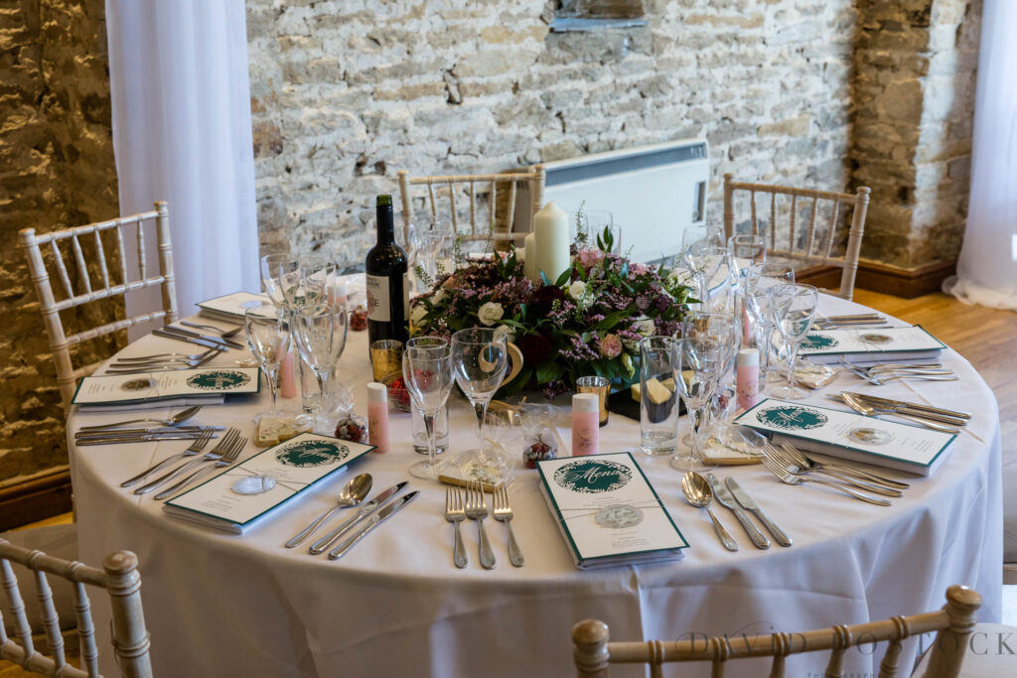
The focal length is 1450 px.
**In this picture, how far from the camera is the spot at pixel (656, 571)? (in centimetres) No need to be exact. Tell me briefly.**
Somewhere near 192 centimetres.

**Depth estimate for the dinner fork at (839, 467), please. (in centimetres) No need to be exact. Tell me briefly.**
That's 216 centimetres.

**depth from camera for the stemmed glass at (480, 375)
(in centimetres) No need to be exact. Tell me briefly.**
About 219 centimetres from the camera.

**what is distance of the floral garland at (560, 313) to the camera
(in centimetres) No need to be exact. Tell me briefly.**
237 centimetres from the camera.

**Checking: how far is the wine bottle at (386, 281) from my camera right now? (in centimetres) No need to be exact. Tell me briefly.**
Around 244 centimetres.

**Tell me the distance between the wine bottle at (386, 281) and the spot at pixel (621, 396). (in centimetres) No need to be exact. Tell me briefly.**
roughly 44 centimetres

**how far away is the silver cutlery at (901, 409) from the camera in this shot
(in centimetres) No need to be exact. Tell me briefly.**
Maybe 234 centimetres.

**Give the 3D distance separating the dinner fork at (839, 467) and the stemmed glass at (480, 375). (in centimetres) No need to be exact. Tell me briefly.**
Best guess: 55 centimetres.

